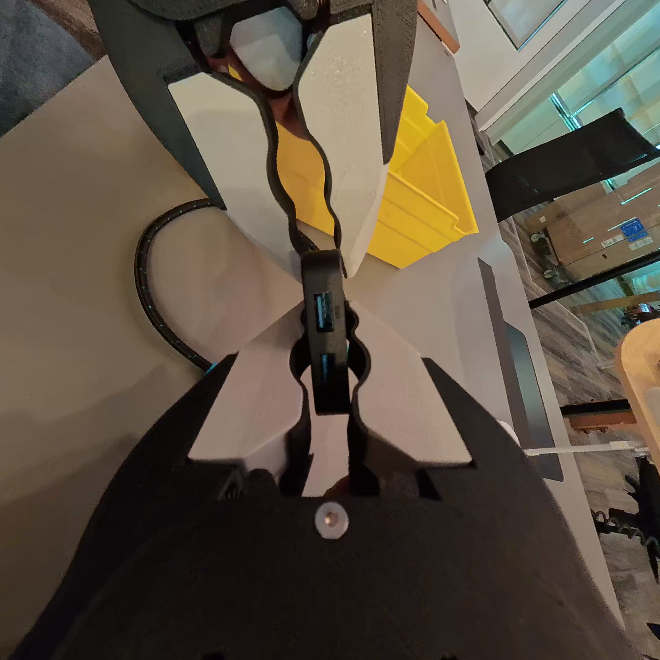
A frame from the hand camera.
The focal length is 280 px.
Which lies at the greater depth: the spot at pixel x=386, y=252 or the spot at pixel x=436, y=105?
Answer: I think the spot at pixel x=436, y=105.
I'm wondering how far the spot at pixel x=190, y=438 is from the spot at pixel x=243, y=252. Round it.
Answer: It comes to 8 inches.
Which of the spot at pixel x=243, y=252 and the spot at pixel x=103, y=388 is at the greater distance from the camera?
Answer: The spot at pixel x=243, y=252.
How far is the spot at pixel x=436, y=105 from the spot at pixel x=386, y=252? Round it.
Answer: Roughly 30 inches.
The spot at pixel x=190, y=438 or the spot at pixel x=531, y=79, which one's closer?
Answer: The spot at pixel x=190, y=438 is closer.
